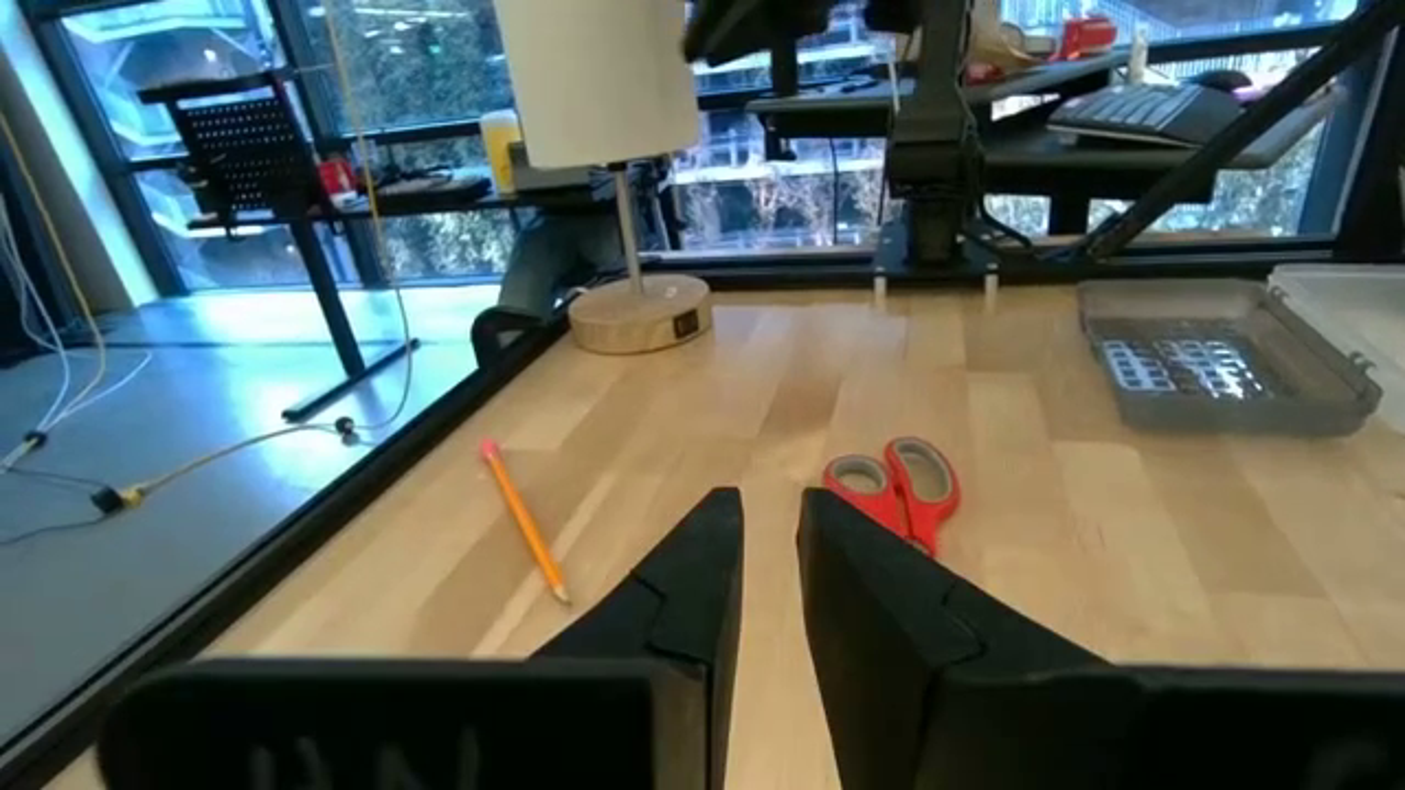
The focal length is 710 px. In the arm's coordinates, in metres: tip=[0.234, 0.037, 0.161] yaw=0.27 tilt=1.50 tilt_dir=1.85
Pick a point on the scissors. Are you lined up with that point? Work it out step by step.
Scissors: pixel (898, 488)
Where the gripper would land if it went straight down: below the picture
Offset right in the picture ≈ 0.084 m
Offset up in the picture ≈ 0.260 m
Picture right, in the arm's axes = (cos(yaw), sin(yaw)) = (cos(0.27), sin(0.27)) = (0.964, 0.267)
Picture up, in the arm's axes = (-sin(yaw), cos(yaw)) = (-0.267, 0.964)
Move = offset right × picture right + offset up × picture up = 0.084 × (0.964, 0.267) + 0.260 × (-0.267, 0.964) = (0.012, 0.273) m
Goal = tip + move = (0.234, 0.037) + (0.012, 0.273) = (0.246, 0.310) m
Distance to move = √(0.012² + 0.273²) = 0.273 m
Lined up (within 0.02 m)? 0.273 ≥ 0.02, so no
